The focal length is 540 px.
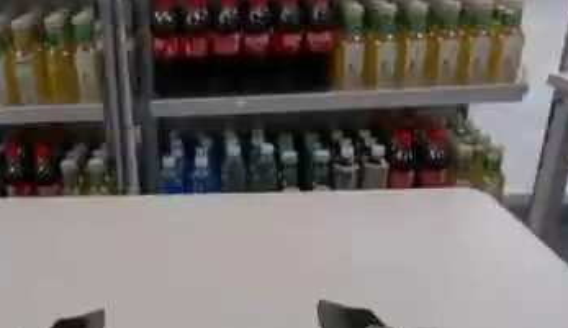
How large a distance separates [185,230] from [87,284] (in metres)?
0.12

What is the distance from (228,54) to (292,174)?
325 mm

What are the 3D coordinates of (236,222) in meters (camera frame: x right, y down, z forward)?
(-0.050, 0.059, 0.548)

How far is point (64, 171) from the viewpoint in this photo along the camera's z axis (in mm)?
1284

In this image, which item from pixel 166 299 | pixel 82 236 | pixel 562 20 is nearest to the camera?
pixel 166 299

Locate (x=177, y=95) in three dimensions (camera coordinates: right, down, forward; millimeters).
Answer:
(-254, -159, 1271)

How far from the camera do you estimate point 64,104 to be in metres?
1.25

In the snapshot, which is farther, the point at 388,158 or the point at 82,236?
the point at 388,158

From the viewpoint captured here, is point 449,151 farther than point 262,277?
Yes

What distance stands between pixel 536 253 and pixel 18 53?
1138 millimetres

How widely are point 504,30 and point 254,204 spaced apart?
3.175 feet

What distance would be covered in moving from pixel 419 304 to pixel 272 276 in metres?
0.12

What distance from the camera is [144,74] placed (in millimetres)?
1247

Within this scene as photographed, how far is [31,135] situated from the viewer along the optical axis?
1386 millimetres

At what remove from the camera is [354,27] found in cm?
128.4

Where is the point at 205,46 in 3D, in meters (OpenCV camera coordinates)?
(-0.186, -0.268, 1.263)

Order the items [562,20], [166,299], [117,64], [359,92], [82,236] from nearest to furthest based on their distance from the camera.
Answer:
[166,299], [82,236], [117,64], [359,92], [562,20]

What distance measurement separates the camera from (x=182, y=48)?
1252 millimetres

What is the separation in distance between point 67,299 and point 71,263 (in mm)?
58

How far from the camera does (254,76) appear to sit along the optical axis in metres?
1.31

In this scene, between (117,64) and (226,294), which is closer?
(226,294)

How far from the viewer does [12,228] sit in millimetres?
518

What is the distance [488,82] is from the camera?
136.6 cm
